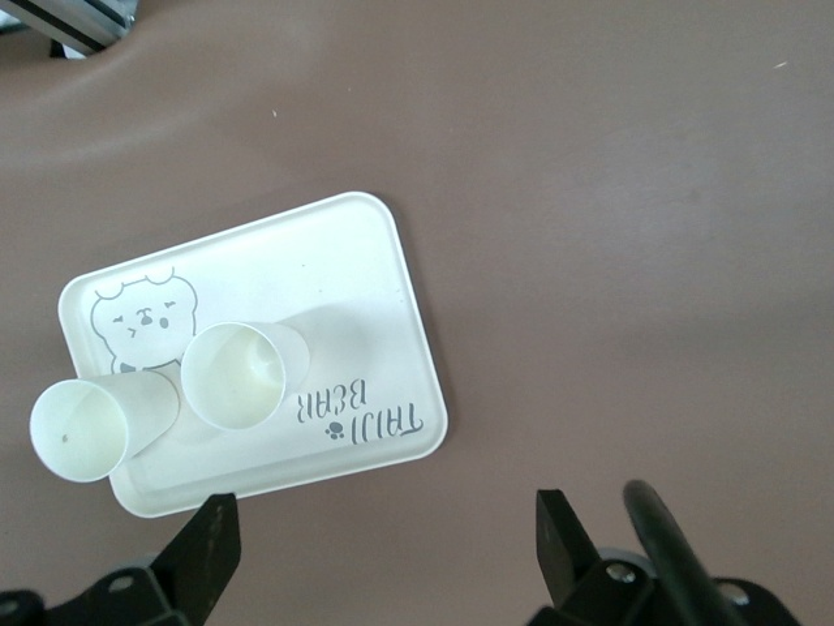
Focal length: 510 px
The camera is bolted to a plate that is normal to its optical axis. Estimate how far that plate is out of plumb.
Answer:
81 degrees.
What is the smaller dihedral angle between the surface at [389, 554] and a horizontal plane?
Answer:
0 degrees.
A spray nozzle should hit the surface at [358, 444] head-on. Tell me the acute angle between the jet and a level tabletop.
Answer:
89 degrees.
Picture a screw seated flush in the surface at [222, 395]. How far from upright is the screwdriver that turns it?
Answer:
77 degrees.
